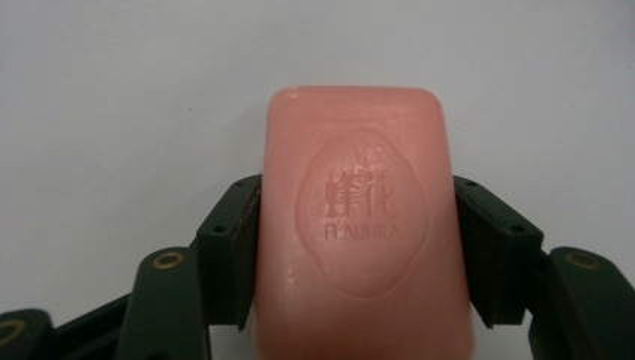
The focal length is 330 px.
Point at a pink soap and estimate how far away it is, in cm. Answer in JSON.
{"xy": [363, 287], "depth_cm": 7.4}
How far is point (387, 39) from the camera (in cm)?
13.7
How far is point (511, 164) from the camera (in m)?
0.118
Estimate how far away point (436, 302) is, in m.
0.074
